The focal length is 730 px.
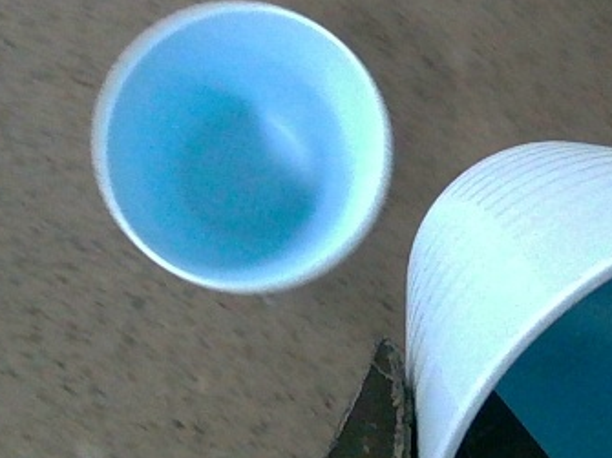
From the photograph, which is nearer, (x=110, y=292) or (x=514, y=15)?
(x=110, y=292)

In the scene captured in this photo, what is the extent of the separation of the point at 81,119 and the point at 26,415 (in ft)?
0.350

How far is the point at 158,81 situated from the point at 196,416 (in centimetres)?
12.4

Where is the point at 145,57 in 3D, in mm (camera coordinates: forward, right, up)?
(195, -43, 46)

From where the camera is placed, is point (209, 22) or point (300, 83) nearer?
point (209, 22)

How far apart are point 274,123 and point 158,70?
7.1 cm

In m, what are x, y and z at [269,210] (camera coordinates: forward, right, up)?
(0.271, -0.013, 0.007)

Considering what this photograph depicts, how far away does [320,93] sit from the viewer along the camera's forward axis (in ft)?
0.744

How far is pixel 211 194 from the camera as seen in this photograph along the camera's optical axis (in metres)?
0.269

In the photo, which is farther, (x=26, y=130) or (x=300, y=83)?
(x=26, y=130)

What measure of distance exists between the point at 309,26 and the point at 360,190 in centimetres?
4.6

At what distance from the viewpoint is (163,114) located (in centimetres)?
23.4

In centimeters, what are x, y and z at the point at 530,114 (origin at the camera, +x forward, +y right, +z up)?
(29.1, 9.2, 4.7)

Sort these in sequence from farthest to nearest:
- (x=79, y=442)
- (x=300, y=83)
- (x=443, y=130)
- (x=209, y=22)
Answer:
(x=443, y=130) > (x=79, y=442) > (x=300, y=83) > (x=209, y=22)

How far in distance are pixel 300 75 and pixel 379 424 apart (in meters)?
0.163

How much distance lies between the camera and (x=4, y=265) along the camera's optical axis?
0.869ft

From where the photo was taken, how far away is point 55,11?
271 mm

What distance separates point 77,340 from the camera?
10.49 inches

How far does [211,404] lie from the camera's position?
0.270 metres

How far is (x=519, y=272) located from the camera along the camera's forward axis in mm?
81

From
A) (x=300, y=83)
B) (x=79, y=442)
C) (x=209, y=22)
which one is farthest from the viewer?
(x=79, y=442)

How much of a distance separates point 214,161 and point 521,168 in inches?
6.41

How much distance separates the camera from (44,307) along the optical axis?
0.266 meters
